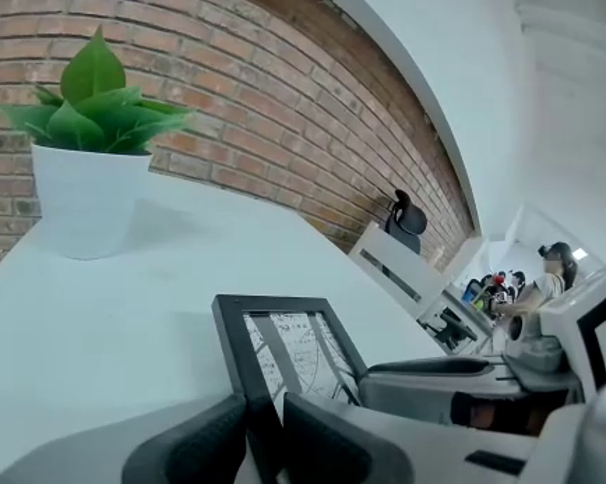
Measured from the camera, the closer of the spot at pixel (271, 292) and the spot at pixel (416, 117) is the spot at pixel (271, 292).
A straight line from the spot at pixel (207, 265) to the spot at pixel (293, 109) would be 24 in long.
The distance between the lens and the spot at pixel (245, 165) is 25 in.
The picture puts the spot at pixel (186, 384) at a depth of 4 in.
